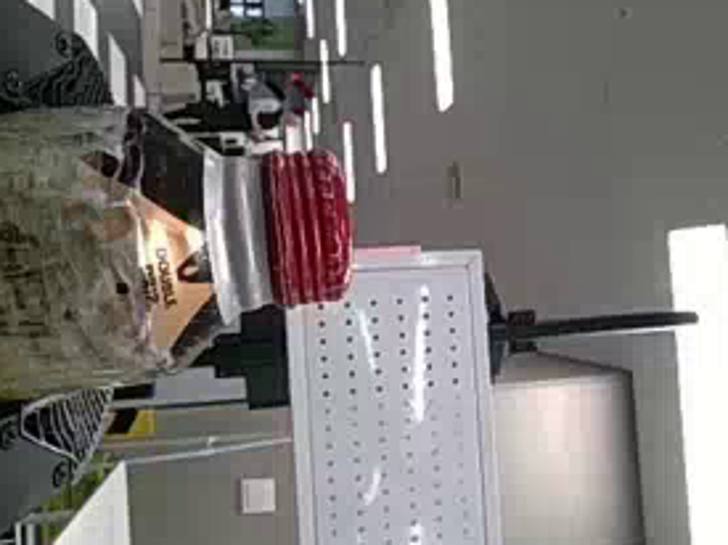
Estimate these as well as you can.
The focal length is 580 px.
<question>How far off is the spot at pixel (549,170) from whoever took this picture? Tell me briefly.</question>
<answer>3.02 m, roughly.</answer>
<question>Checking: how far is the spot at pixel (581,411) from my camera right now? Tell me briefly.</question>
<answer>It's roughly 2.36 m from the lens.</answer>
<question>How far does the camera sit from the spot at pixel (586,538)? Tell me briefly.</question>
<answer>Somewhere near 2.35 m.</answer>
<question>What's the depth of the spot at pixel (636,199) in this frame? Tell me briefly.</question>
<answer>The depth is 2.37 m.</answer>
<question>What's the distance to the spot at pixel (385,316) from the camera position? Tell me briefly.</question>
<answer>0.55 m, roughly.</answer>
<question>Tell me the depth offset from the spot at pixel (491,133) to the spot at pixel (446,99). Tell me briefly.</question>
<answer>Around 0.60 m deeper.</answer>
